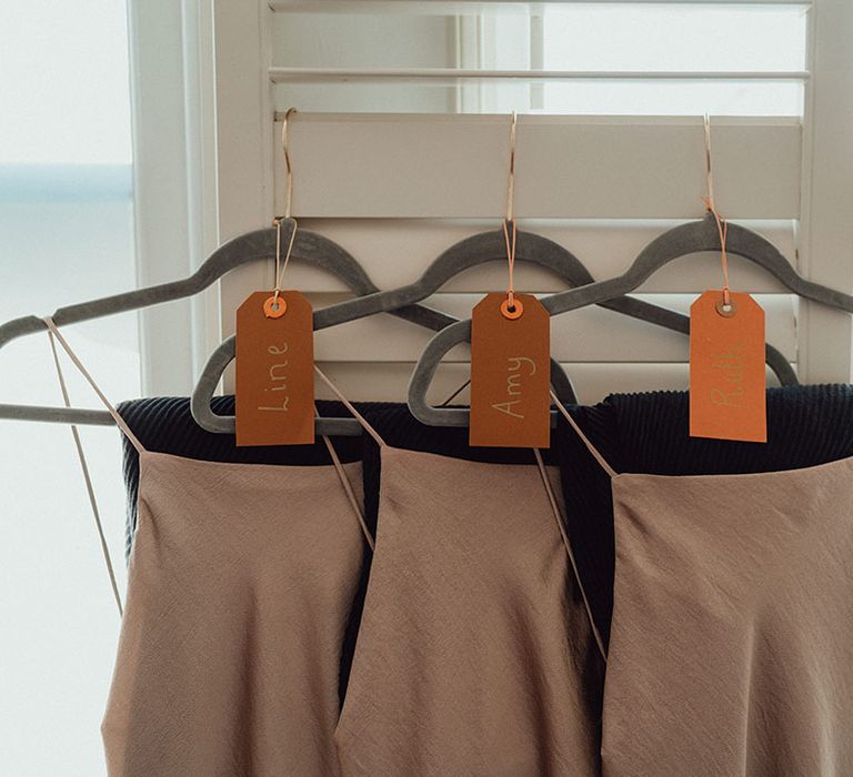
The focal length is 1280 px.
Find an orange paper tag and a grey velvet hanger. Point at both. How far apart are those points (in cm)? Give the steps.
Orange paper tag: pixel (274, 370), depth ≈ 93.5 cm
Grey velvet hanger: pixel (431, 283), depth ≈ 96.1 cm
Offset across the image ≈ 13.2 cm
Depth offset = 96.1 - 93.5 = 2.6 cm
Distance = sqrt(offset across the image^2 + depth offset^2) = sqrt(13.2^2 + 2.6^2) = 13.5 cm
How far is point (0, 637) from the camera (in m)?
1.19
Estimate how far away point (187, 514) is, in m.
0.93
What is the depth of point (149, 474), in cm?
92.8
